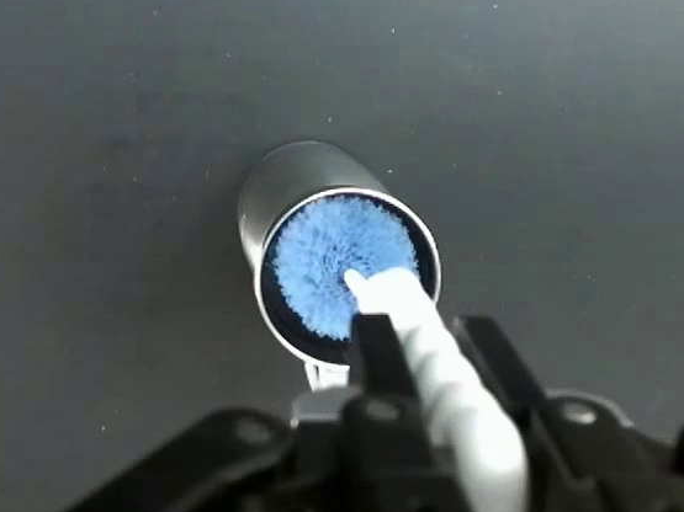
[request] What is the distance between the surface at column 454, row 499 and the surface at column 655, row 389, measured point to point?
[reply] Around 66 cm.
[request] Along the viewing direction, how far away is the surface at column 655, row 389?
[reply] Around 72 cm.
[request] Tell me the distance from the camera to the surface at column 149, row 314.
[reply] Around 64 cm.
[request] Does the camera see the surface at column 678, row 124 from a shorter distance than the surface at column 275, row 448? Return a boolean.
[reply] False
